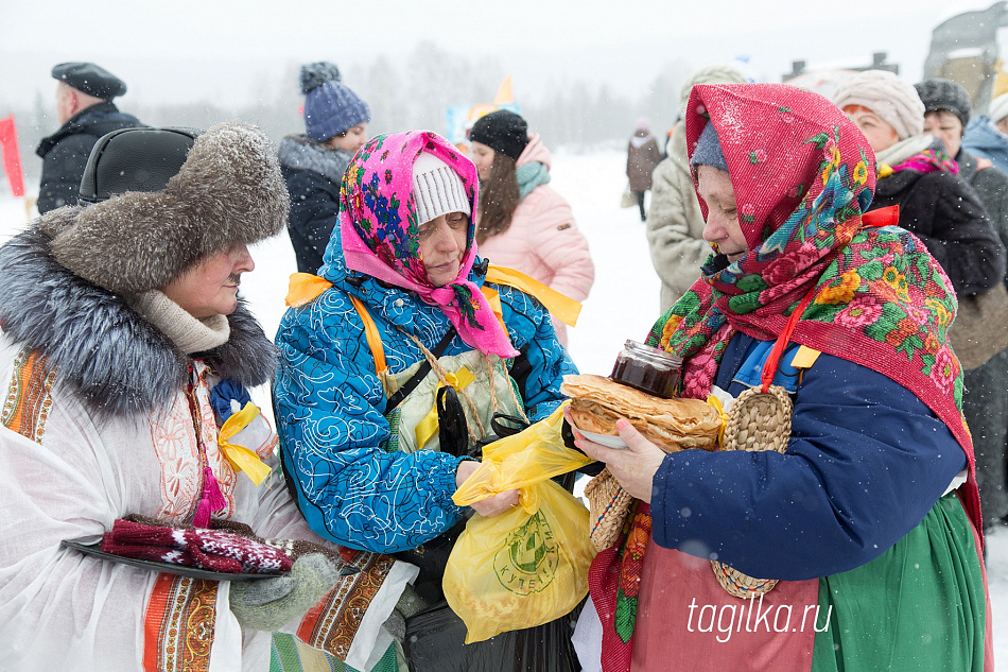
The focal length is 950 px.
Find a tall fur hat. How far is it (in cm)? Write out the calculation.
Location: (176, 216)
Opposite edges: (62, 264), (278, 169)
Span in the image = sqrt((278 - 62)**2 + (264 - 169)**2) = 236 px
Physical span ~ 34.6 cm
Distance = focal length * physical span / span in the image = 950 * 34.6 / 236 = 139.3 cm
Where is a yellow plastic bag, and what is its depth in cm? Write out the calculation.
Location: (520, 538)
Opposite edges: (497, 634), (558, 409)
Span in the image = sqrt((558 - 497)**2 + (634 - 409)**2) = 233 px
Physical span ~ 38.1 cm
Distance = focal length * physical span / span in the image = 950 * 38.1 / 233 = 155.3 cm
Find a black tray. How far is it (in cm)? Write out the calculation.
Location: (176, 567)
Opposite edges: (59, 544), (354, 573)
Span in the image = sqrt((354 - 59)**2 + (573 - 544)**2) = 296 px
Physical span ~ 41.5 cm
Distance = focal length * physical span / span in the image = 950 * 41.5 / 296 = 133.2 cm
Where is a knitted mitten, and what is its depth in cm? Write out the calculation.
Location: (194, 549)
Opposite edges: (105, 534), (290, 562)
Span in the image = sqrt((290 - 105)**2 + (562 - 534)**2) = 187 px
Physical span ~ 26.6 cm
Distance = focal length * physical span / span in the image = 950 * 26.6 / 187 = 135.1 cm
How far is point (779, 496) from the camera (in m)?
1.262
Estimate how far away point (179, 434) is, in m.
1.468
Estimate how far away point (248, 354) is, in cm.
159.5
